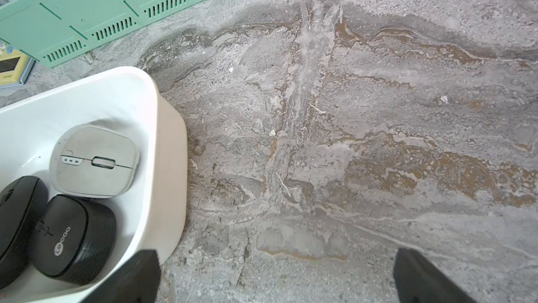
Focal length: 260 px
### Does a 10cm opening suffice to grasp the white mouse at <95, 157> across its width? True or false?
true

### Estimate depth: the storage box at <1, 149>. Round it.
~29cm

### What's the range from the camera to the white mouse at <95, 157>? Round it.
~25cm

